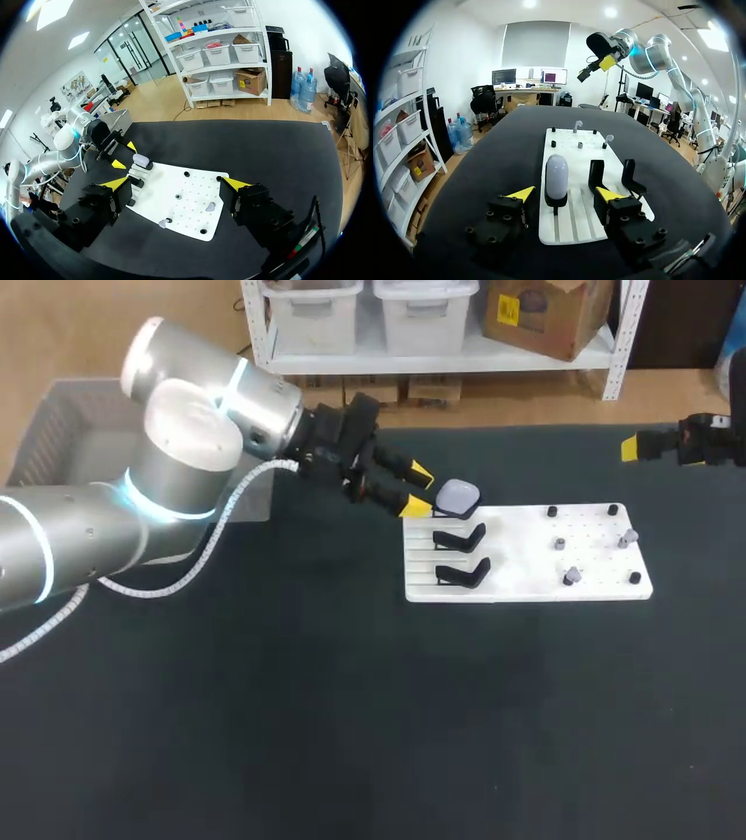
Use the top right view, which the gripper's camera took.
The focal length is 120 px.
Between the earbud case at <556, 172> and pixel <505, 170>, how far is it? Around 12.4 centimeters.
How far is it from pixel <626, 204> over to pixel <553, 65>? Around 293.8 centimeters.
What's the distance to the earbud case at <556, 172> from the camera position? Around 12.2 centimeters.
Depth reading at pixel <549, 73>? Around 235.4 centimeters.
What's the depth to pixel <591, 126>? Around 42.5 centimeters.
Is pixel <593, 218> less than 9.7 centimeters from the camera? No.
